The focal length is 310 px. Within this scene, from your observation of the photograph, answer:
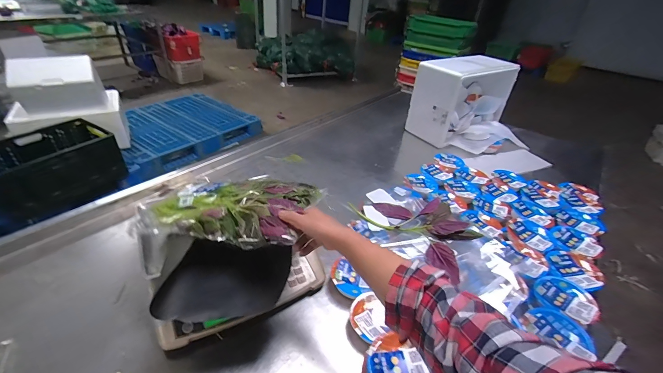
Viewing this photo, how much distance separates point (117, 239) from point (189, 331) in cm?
35.4

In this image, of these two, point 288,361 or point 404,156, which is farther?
point 404,156

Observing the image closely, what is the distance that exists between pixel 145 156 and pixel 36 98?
0.645 m

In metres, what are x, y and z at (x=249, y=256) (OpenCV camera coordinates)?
(-0.151, 0.128, 0.560)

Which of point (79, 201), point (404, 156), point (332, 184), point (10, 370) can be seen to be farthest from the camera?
point (79, 201)

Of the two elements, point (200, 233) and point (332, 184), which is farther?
point (332, 184)

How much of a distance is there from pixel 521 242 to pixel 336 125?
2.846ft

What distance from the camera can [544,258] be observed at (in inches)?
28.93

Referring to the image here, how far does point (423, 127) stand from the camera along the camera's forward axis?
1.336m

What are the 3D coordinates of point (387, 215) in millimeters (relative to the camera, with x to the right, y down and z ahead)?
(159, 84, 876)

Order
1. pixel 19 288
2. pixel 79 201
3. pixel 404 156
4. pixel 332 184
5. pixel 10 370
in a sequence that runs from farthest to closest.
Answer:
pixel 79 201 → pixel 404 156 → pixel 332 184 → pixel 19 288 → pixel 10 370

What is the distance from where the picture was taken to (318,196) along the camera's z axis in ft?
2.145

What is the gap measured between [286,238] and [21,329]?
559 millimetres

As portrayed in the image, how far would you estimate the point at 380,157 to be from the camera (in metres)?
1.239

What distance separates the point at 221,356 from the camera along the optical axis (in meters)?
0.567

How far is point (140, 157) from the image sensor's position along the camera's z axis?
2190mm

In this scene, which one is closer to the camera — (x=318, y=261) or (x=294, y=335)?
(x=294, y=335)

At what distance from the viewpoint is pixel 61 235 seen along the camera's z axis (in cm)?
75.8

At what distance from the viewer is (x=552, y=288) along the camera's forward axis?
26.45 inches

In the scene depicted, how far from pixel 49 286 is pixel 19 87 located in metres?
1.799

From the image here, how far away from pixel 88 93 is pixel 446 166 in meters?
2.223

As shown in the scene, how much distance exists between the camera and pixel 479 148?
1323 millimetres

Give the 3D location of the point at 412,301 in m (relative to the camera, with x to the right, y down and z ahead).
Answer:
(0.100, 0.142, 0.377)
